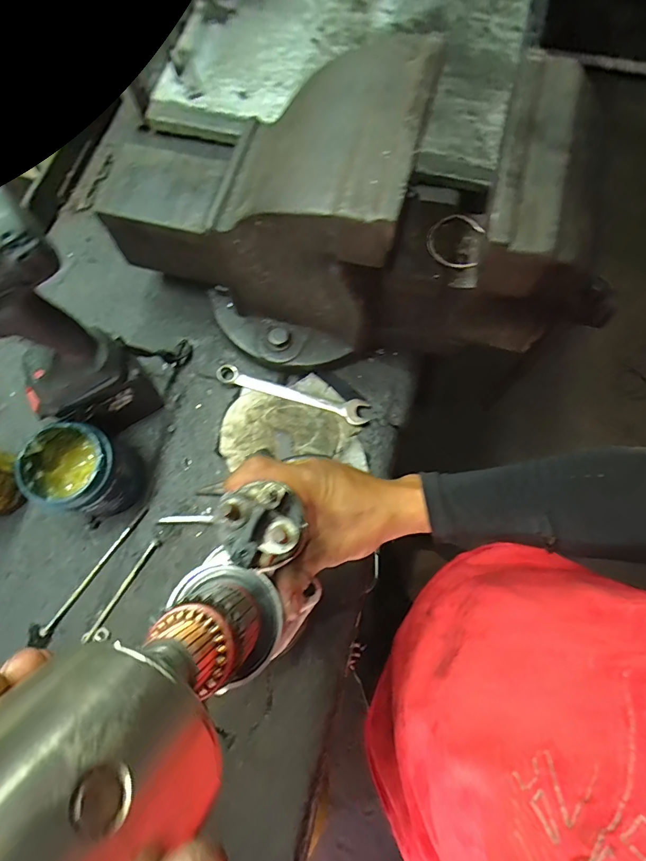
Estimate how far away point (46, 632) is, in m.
0.479
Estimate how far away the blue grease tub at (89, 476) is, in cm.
47.5
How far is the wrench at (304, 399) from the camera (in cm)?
54.7
